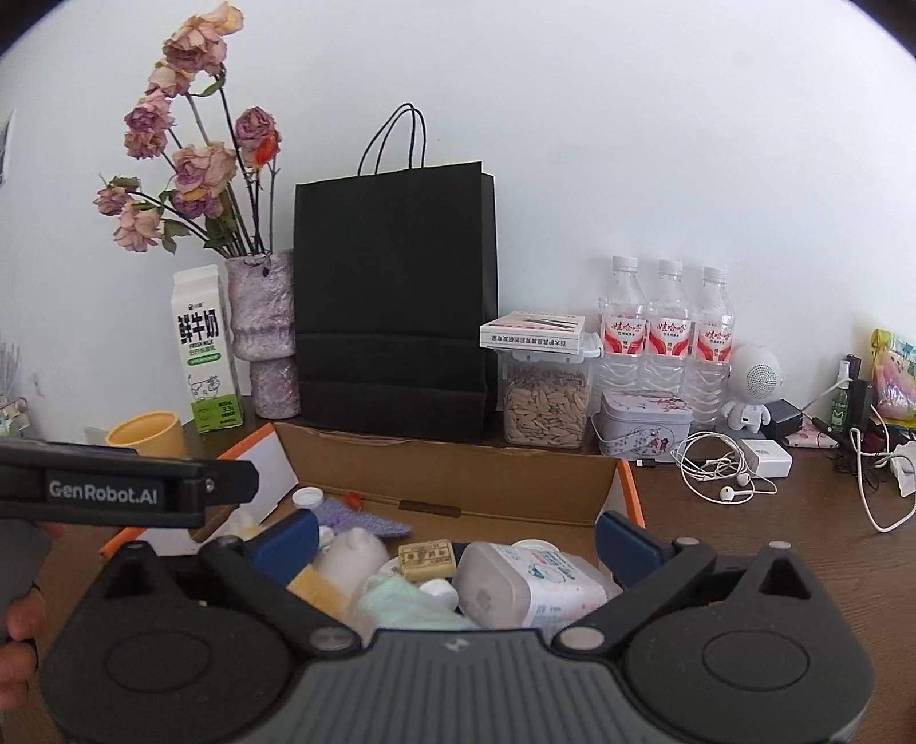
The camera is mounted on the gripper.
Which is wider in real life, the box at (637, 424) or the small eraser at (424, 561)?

the box

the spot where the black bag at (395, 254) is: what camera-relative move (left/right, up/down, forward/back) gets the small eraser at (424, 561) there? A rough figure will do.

left: 53 millimetres; up: 265 millimetres; forward: 232 millimetres

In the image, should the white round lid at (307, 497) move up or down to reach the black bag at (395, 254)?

up

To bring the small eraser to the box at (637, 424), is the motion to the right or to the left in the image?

right

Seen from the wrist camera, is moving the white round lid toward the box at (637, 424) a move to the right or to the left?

right

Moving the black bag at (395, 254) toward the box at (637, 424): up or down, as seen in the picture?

down

